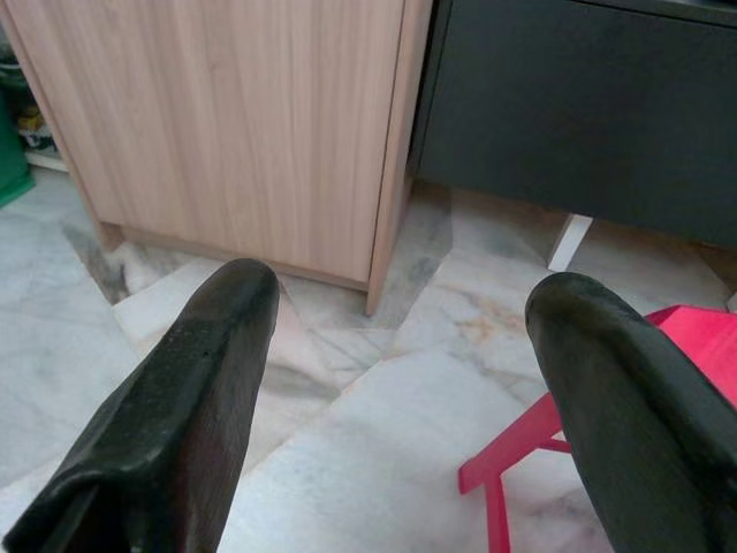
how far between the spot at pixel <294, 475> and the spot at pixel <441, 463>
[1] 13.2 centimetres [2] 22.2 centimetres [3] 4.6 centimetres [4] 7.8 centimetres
[2] 22.2 centimetres
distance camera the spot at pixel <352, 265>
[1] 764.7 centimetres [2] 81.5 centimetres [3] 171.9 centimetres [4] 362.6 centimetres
[2] 81.5 centimetres
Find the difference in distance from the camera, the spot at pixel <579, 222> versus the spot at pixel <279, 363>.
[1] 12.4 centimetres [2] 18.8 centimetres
[1] 12.4 centimetres
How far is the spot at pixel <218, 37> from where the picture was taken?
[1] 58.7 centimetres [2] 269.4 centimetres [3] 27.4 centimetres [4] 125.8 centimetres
[1] 58.7 centimetres
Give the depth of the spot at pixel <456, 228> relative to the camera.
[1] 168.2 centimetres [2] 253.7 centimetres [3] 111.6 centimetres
[3] 111.6 centimetres
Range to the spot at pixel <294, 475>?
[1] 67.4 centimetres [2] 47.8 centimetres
[1] 67.4 centimetres
